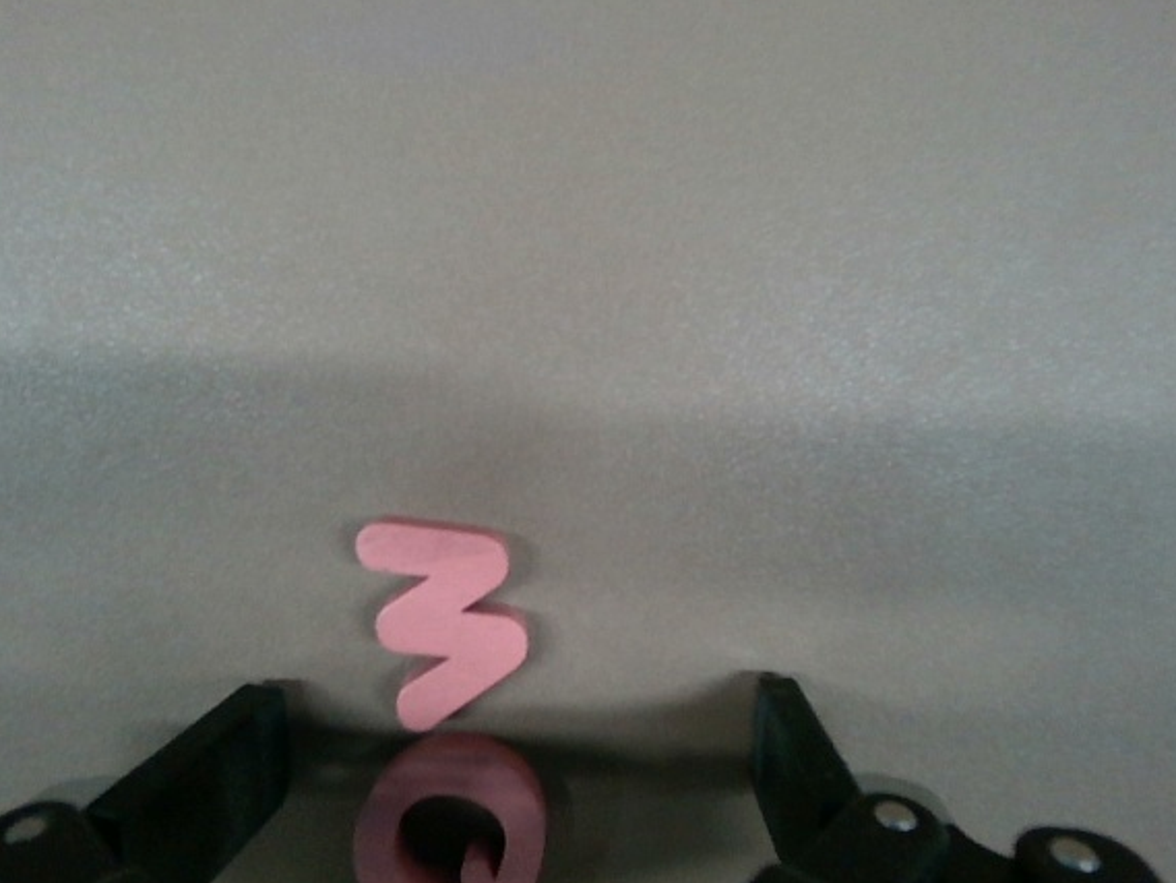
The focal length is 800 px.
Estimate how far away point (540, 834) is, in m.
0.133
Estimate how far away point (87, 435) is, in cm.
13.7
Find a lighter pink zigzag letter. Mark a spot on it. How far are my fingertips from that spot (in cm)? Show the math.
Where the fingertips would meet: pixel (516, 717), depth ≈ 16.4 cm
Lighter pink zigzag letter: pixel (443, 619), depth ≈ 13.4 cm
Forward = object depth − fingertip depth = 13.4 − 16.4 = -3.0 cm
Right of the fingertips ≈ -1.0 cm
Down from the fingertips ≈ -2.8 cm
Total distance = √(forward² + right² + down²) = √((-3.0)² + (-1.0)² + (-2.8)²) = 4.2 cm
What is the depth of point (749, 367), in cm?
14.2
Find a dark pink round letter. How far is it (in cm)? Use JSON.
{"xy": [453, 821], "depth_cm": 14.0}
